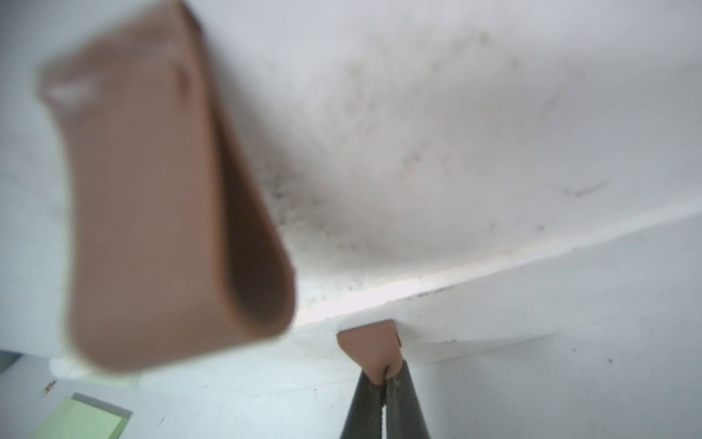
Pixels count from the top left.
The counter at pixel x=170, y=402 lies at a distance from the green sticky note at pixel x=83, y=420 of about 71 millimetres.
The camera is separated from point x=612, y=363 by 104 millimetres.
When point x=561, y=360 and point x=69, y=420 are compared by camera distance, the farther is point x=69, y=420.
The distance from the camera to the green sticky note at pixel x=83, y=420 comes out to 165 millimetres.
